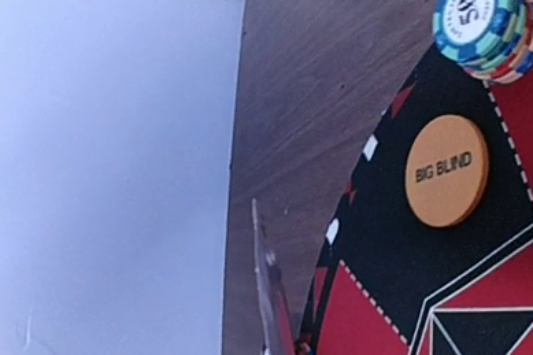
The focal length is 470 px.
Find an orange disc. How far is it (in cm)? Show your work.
Position in the image: (447, 165)
Edge pixels: (447, 115), (447, 225)
Apparent size = 225 - 115 = 110 px
Actual size ≈ 4.7 cm
Distance from the camera = focal length × actual size / apparent size = 470 × 4.7 / 110 = 20.1 cm
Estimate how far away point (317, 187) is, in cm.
31.0
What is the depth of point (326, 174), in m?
0.299
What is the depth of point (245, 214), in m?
0.434
